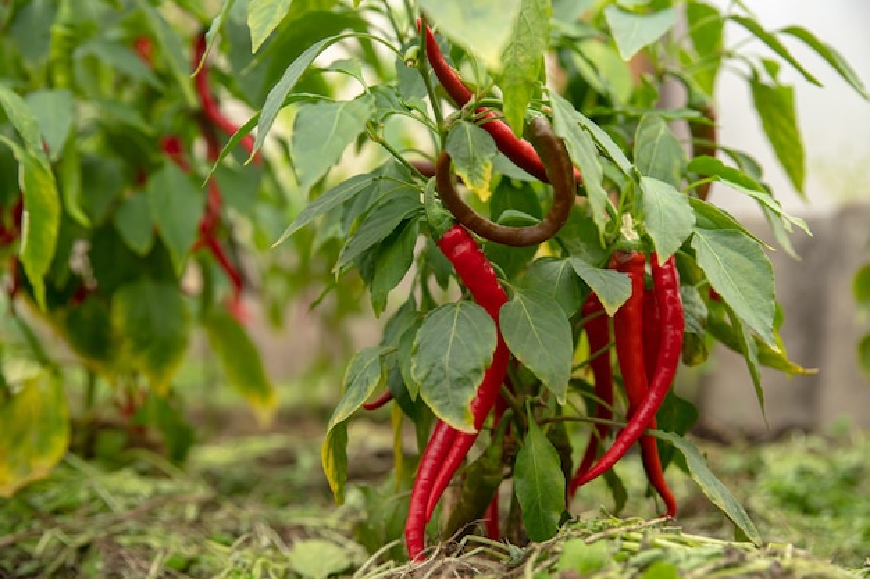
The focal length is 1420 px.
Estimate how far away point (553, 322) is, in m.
0.732
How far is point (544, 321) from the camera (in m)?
0.733
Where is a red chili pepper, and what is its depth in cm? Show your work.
Position in the image: (480, 406)
Edges: (413, 558), (477, 245)
Apparent size = √((477 − 413)² + (558 − 245)²) = 319 px
Actual size ≈ 17.4 cm
Depth = focal length × actual size / apparent size = 1420 × 17.4 / 319 = 77.5 cm
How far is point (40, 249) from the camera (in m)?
0.937
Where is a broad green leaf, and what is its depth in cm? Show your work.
Position in the image: (583, 157)
Edges: (553, 93), (603, 229)
Apparent size = √((603 − 553)² + (229 − 93)²) = 145 px
Actual size ≈ 7.0 cm
Depth = focal length × actual size / apparent size = 1420 × 7.0 / 145 = 68.6 cm
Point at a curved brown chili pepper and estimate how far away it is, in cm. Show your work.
Position in the image: (553, 174)
Edges: (456, 218), (573, 171)
Apparent size = √((573 − 456)² + (218 − 171)²) = 126 px
Actual size ≈ 6.5 cm
Depth = focal length × actual size / apparent size = 1420 × 6.5 / 126 = 73.3 cm
